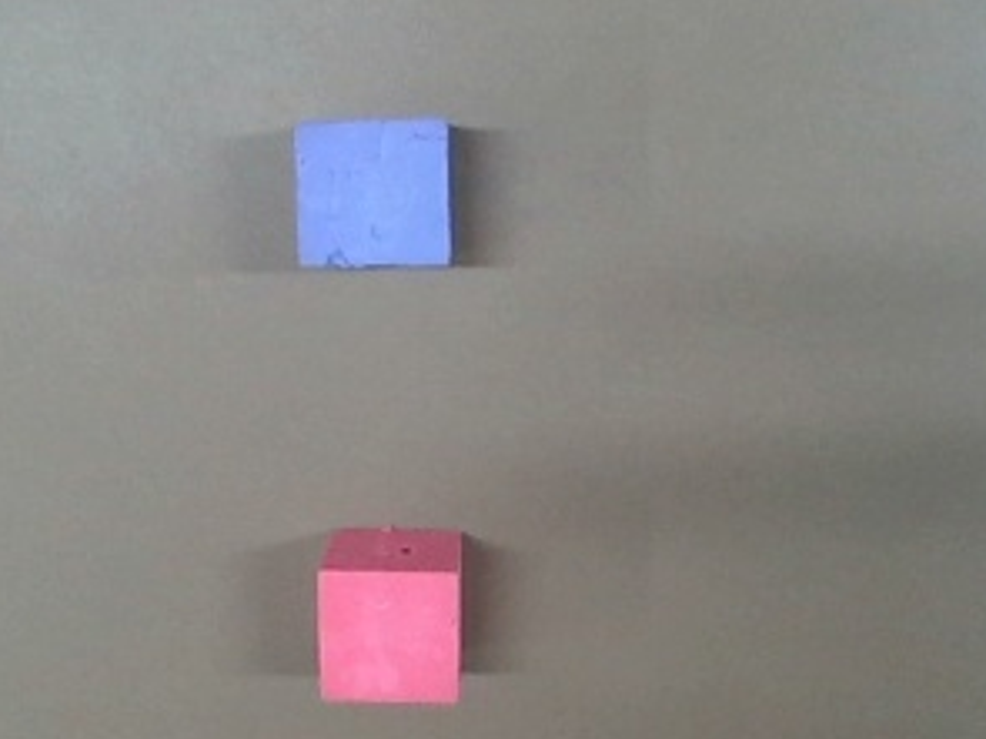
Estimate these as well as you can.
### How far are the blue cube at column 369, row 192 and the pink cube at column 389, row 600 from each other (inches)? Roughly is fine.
From the blue cube at column 369, row 192 to the pink cube at column 389, row 600 it is 7 inches.

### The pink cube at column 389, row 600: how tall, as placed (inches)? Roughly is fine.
In this pose, the height of the pink cube at column 389, row 600 is 2 inches.

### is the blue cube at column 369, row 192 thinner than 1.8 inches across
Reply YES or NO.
NO

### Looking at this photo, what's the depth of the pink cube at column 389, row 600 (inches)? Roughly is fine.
The estimated depth of the pink cube at column 389, row 600 from the camera is 22 inches.

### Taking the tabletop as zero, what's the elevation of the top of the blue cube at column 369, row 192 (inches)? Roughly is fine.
Measured up from the tabletop, the highest point of the blue cube at column 369, row 192 is at 2 inches.

